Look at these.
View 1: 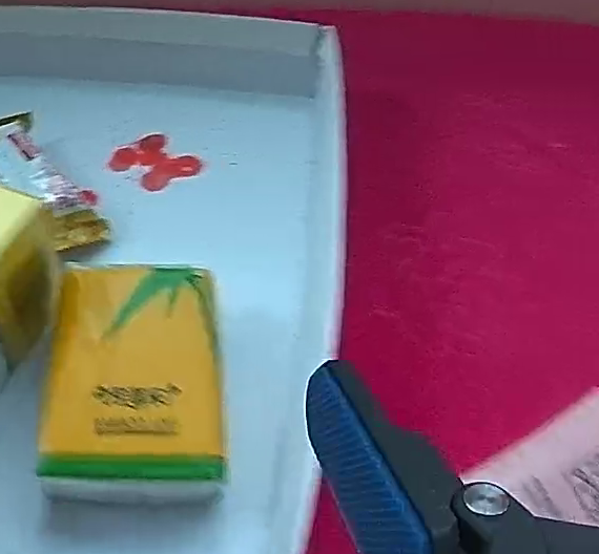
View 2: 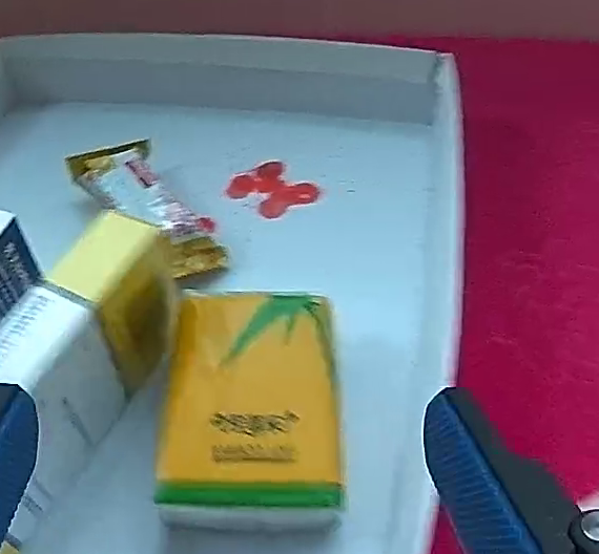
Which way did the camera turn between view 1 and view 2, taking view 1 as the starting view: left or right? Left.
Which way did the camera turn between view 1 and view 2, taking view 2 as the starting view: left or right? Right.
